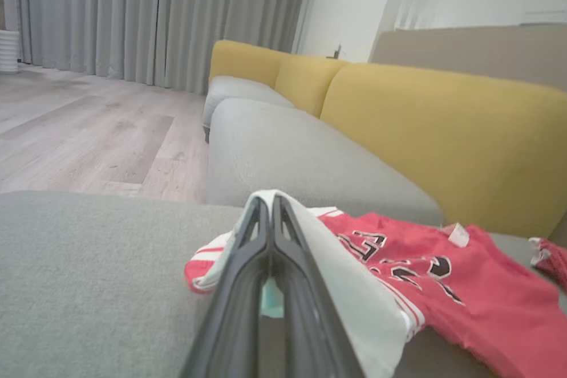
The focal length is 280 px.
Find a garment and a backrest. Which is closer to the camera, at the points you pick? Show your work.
Garment: pixel (464, 290), depth ≈ 30.9 cm
Backrest: pixel (494, 140), depth ≈ 66.0 cm
Comparison: 30.9 < 66.0
Closer: garment
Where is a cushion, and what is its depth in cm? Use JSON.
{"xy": [276, 149], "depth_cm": 75.5}
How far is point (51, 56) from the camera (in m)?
2.936
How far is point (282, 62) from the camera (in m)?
2.606
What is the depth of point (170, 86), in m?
3.360
